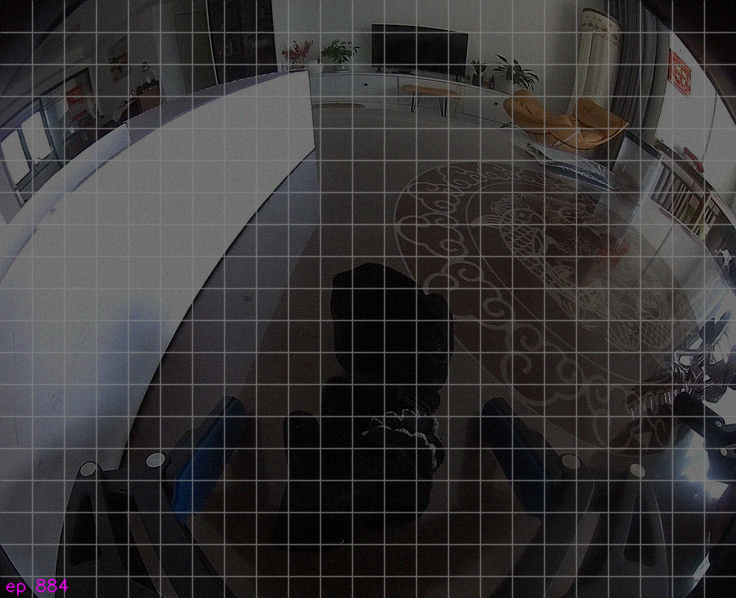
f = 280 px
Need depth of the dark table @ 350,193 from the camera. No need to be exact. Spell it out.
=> Twenty-one centimetres
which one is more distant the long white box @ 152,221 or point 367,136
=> Point 367,136
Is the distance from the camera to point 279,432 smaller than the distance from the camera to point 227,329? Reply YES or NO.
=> YES
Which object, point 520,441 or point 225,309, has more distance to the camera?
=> Point 225,309
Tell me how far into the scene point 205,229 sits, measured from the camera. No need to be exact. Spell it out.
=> Fifteen centimetres
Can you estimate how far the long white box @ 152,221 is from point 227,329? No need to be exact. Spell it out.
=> Seven centimetres
